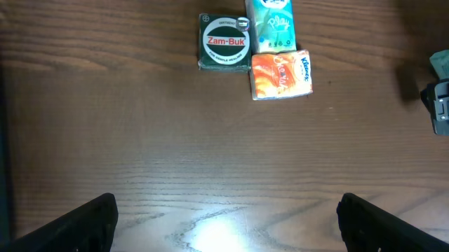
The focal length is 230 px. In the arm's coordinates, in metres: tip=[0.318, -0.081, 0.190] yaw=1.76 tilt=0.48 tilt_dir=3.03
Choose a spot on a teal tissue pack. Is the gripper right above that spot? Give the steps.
Teal tissue pack: pixel (270, 12)
Spot straight below the gripper: (201, 152)
Gap right in the picture: about 0.077 m
Gap up in the picture: about 0.169 m
Picture right, in the arm's axes = (cos(yaw), sin(yaw)) = (cos(1.76), sin(1.76)) = (-0.188, 0.982)
Picture up, in the arm's axes = (-sin(yaw), cos(yaw)) = (-0.982, -0.188)
Move = gap right * picture right + gap up * picture up = 0.077 * (-0.188, 0.982) + 0.169 * (-0.982, -0.188) = (-0.180, 0.044) m
Goal = tip + move = (0.318, -0.081) + (-0.180, 0.044) = (0.138, -0.037) m
Length of the move = sqrt((-0.180)^2 + 0.044^2) = 0.185 m
Lined up (within 0.02 m)? 0.185 >= 0.02, so no
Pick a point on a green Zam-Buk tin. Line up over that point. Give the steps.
Green Zam-Buk tin: pixel (225, 45)
Spot straight below the gripper: (201, 152)
Gap right in the picture: about 0.026 m
Gap up in the picture: about 0.129 m
Picture right, in the arm's axes = (cos(yaw), sin(yaw)) = (cos(1.76), sin(1.76)) = (-0.188, 0.982)
Picture up, in the arm's axes = (-sin(yaw), cos(yaw)) = (-0.982, -0.188)
Move = gap right * picture right + gap up * picture up = 0.026 * (-0.188, 0.982) + 0.129 * (-0.982, -0.188) = (-0.132, 0.001) m
Goal = tip + move = (0.318, -0.081) + (-0.132, 0.001) = (0.186, -0.080) m
Length of the move = sqrt((-0.132)^2 + 0.001^2) = 0.132 m
Lined up before the move (within 0.02 m)? 0.132 >= 0.02, so no
